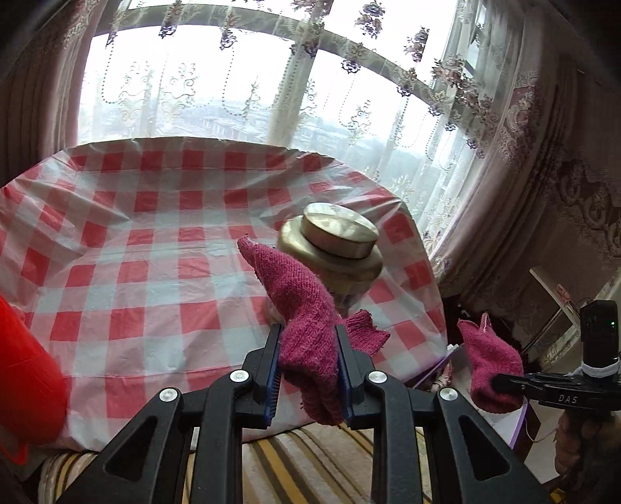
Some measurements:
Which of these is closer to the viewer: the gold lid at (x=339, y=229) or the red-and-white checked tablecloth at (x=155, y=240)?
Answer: the gold lid
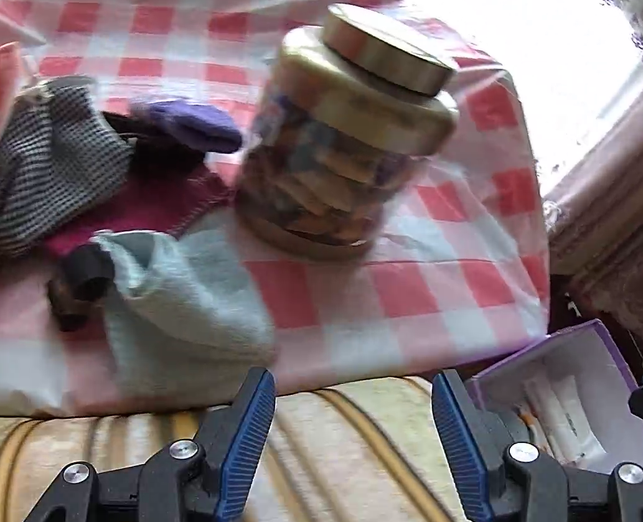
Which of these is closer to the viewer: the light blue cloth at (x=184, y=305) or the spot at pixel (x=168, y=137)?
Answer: the light blue cloth at (x=184, y=305)
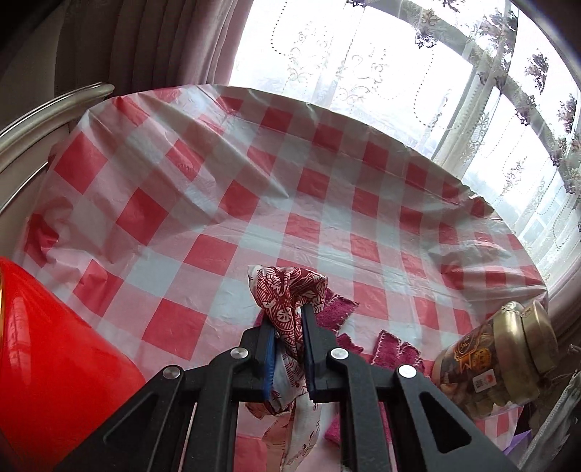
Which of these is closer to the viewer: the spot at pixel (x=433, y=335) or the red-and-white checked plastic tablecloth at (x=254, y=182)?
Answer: the spot at pixel (x=433, y=335)
